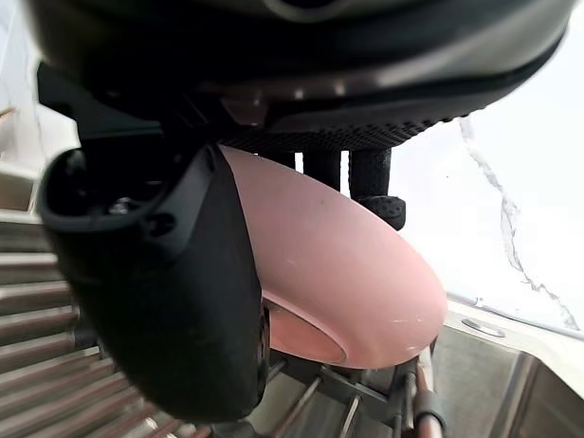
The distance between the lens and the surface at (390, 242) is 8 centimeters.
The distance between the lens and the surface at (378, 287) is 8 centimeters.
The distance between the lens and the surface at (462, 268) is 34 centimeters.
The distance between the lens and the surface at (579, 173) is 31 centimeters.
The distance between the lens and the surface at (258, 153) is 9 centimeters.
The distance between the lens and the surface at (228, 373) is 6 centimeters.
